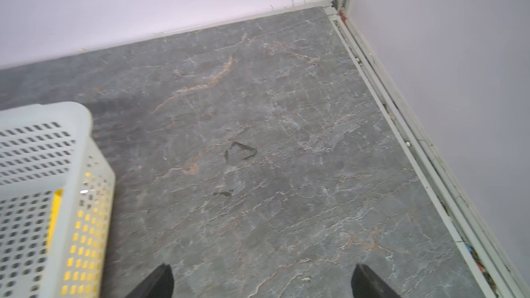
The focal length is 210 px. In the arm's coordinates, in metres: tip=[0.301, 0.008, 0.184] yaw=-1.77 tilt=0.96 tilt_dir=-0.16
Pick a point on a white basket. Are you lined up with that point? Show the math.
White basket: at (81, 115)
Where the gripper would land if it went straight down: (268, 277)
Gap right in the image ≈ -0.199 m
Gap up in the image ≈ 0.147 m
Image right, in the arm's axes = (cos(yaw), sin(yaw)) = (cos(-1.77), sin(-1.77)) = (-0.198, -0.980)
Image up, in the arm's axes = (-sin(yaw), cos(yaw)) = (0.980, -0.198)
Move = gap right × image right + gap up × image up = -0.199 × (-0.198, -0.980) + 0.147 × (0.980, -0.198) = (0.183, 0.166) m
New position = tip + move = (0.301, 0.008) + (0.183, 0.166) = (0.484, 0.174) m
Distance to move = √(0.183² + 0.166²) = 0.247 m
Lined up (within 0.02 m)? 0.247 ≥ 0.02, so no
